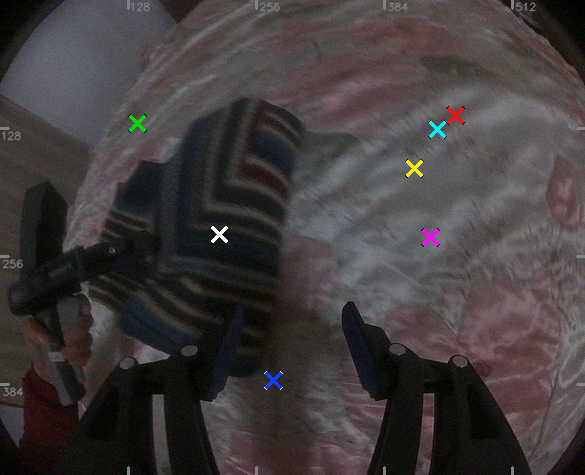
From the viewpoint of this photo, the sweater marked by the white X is 7 inches away.
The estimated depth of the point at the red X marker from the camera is 6 inches.
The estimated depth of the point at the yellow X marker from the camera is 7 inches.
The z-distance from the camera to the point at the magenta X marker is 6 inches.
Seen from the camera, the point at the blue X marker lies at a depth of 7 inches.
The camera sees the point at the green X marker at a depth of 18 inches.
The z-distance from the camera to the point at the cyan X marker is 7 inches.
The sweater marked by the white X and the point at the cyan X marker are 9 inches apart.
